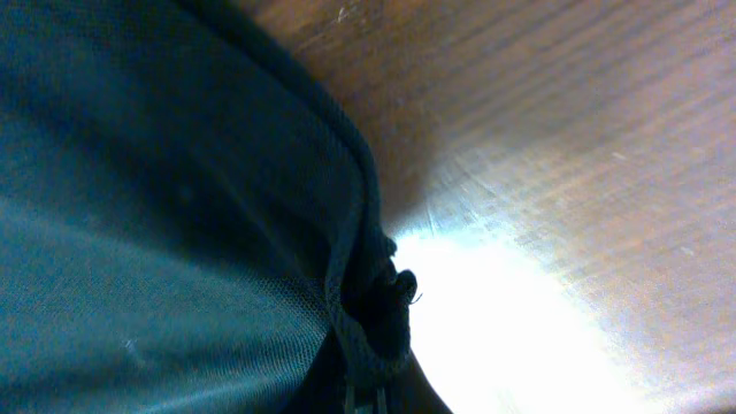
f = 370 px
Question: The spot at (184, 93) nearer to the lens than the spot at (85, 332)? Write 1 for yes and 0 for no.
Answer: 1

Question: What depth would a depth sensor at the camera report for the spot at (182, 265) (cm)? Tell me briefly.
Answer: I'd estimate 9.5 centimetres.

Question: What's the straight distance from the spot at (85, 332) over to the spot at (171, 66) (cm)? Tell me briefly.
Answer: Just about 8.4 centimetres.

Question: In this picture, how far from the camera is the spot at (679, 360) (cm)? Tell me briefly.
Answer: Somewhere near 12.1 centimetres.

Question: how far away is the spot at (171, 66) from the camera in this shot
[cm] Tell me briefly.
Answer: The camera is 7.5 centimetres from the spot at (171, 66).

